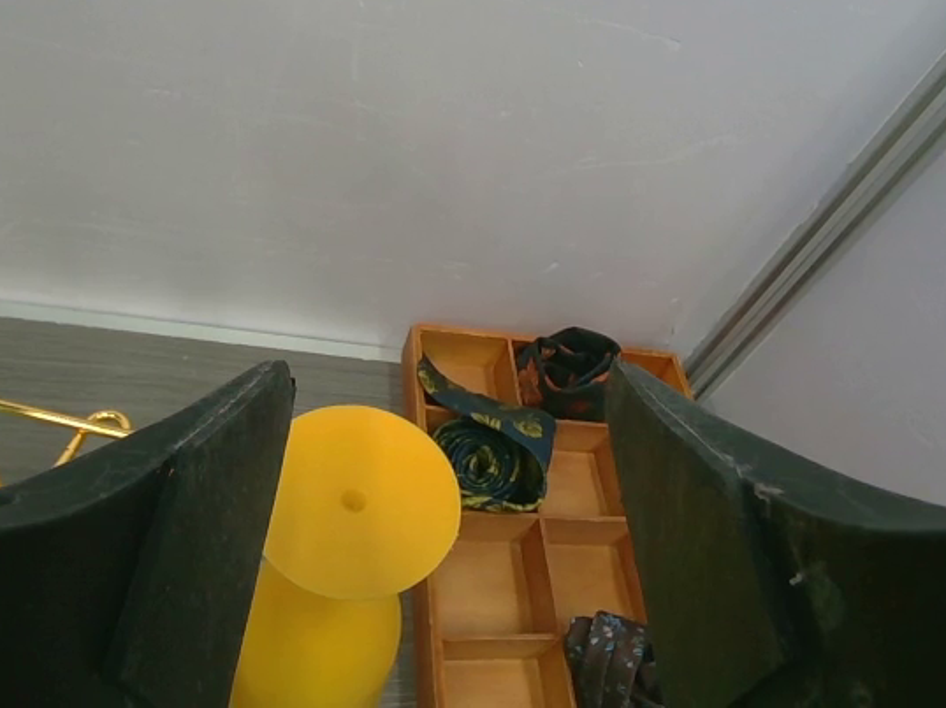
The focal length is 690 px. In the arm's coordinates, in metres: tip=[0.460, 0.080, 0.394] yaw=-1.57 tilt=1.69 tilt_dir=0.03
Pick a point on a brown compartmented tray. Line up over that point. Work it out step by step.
Brown compartmented tray: pixel (519, 575)
Where the gripper would land: (359, 586)
Offset right in the image ≈ 0.153 m
Offset up in the image ≈ 0.135 m
Image right, in the arm's axes = (cos(yaw), sin(yaw)) = (cos(-1.57), sin(-1.57)) = (0.001, -1.000)
Image up, in the arm's axes = (-sin(yaw), cos(yaw)) = (1.000, 0.001)
Move = offset right * image right + offset up * image up = 0.153 * (0.001, -1.000) + 0.135 * (1.000, 0.001) = (0.135, -0.153) m
New position = tip + move = (0.460, 0.080) + (0.135, -0.153) = (0.595, -0.073) m
Length of the move = sqrt(0.135^2 + (-0.153)^2) = 0.204 m
Lined up already (within 0.02 m)? 0.204 >= 0.02, so no
